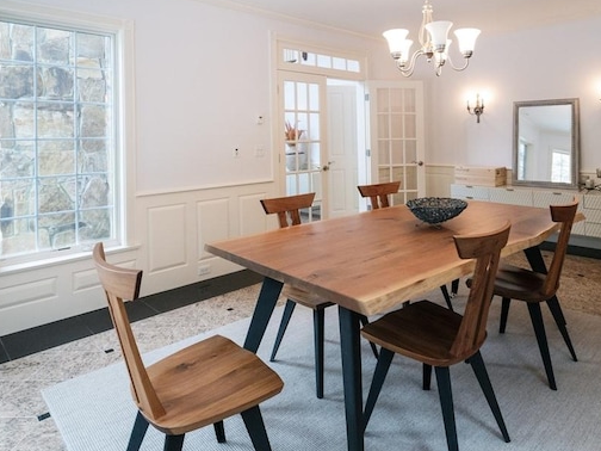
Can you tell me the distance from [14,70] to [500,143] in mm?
4918

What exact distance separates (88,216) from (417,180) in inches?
153

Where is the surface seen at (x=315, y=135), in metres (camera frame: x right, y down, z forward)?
(0.17, -1.00, 4.98)

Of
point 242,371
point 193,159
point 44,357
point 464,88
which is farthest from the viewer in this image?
point 464,88

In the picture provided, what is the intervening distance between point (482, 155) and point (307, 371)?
422 cm

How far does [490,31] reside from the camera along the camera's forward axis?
5.17 meters

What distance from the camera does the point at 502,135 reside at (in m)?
5.34

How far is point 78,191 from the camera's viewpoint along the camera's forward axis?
11.5 ft

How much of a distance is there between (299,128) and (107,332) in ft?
9.21

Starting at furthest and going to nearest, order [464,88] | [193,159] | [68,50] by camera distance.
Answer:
1. [464,88]
2. [193,159]
3. [68,50]

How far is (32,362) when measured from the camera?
2.68 metres

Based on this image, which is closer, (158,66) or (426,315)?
(426,315)

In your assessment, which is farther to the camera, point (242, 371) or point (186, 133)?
point (186, 133)

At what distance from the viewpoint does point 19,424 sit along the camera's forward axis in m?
2.07

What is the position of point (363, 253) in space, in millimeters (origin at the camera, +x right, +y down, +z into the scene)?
(268, 120, 1873)

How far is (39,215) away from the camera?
3.31 m

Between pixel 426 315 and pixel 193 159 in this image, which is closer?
pixel 426 315

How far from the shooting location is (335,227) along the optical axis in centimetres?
247

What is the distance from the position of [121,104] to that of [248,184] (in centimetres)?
132

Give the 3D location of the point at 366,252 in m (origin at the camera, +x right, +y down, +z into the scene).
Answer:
(0.29, 0.12, 1.89)

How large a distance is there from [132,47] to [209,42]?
71 centimetres

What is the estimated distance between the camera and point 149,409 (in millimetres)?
1276

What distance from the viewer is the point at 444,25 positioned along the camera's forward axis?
8.21 ft
